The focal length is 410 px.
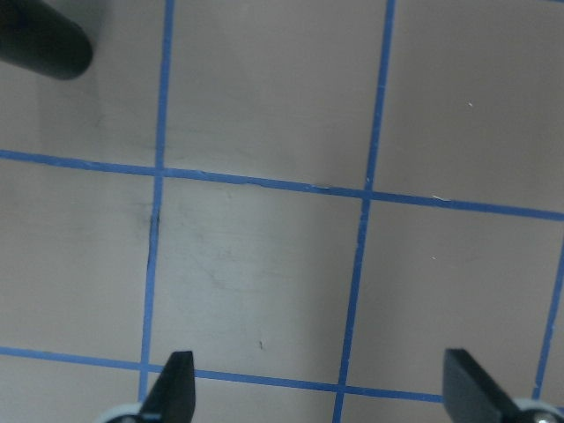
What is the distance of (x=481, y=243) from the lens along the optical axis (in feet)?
1.568

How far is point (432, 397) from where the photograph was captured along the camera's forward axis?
0.501 m

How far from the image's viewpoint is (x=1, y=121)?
0.461 m

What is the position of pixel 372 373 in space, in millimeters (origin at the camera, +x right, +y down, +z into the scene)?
(105, 198, 497)

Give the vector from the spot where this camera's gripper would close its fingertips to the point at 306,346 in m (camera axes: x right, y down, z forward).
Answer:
(0.013, 0.106, 0.332)

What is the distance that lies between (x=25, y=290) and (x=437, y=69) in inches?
21.38

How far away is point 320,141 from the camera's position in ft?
1.522

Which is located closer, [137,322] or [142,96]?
[142,96]

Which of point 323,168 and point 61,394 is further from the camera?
point 61,394

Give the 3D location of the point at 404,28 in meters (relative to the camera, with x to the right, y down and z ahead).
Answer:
(0.130, -0.201, 0.449)

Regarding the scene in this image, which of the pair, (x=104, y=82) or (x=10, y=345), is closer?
(x=104, y=82)

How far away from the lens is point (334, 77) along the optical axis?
45.5cm

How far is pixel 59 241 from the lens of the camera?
477 millimetres

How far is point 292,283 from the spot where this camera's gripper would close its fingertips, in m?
0.324

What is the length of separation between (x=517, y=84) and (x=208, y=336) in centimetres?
46.1

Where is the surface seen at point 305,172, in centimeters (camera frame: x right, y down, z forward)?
(2.2, -4.4, 46.8)

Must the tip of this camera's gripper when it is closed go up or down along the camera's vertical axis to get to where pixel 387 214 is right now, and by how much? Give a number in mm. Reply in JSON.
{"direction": "up", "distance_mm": 54}

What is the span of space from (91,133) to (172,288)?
0.659 feet

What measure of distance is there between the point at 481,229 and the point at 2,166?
0.559 meters

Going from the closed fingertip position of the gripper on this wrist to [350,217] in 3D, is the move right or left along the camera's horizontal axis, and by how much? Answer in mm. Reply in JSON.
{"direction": "right", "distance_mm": 63}

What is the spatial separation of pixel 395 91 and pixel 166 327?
38.3 centimetres

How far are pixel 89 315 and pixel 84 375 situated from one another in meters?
0.077

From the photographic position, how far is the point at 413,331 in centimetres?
49.1

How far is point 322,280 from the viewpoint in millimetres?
483

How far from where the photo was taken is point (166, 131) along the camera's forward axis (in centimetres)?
46.2
